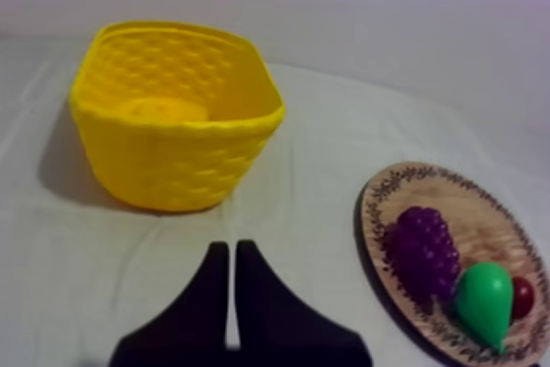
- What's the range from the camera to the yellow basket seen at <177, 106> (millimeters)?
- Depth: 504 mm.
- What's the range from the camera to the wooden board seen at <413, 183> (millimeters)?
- Depth: 478 mm.
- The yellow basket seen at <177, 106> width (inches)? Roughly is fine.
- Maybe 7 in.
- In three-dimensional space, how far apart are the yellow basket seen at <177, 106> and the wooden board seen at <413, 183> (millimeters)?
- Straight line: 342 mm.
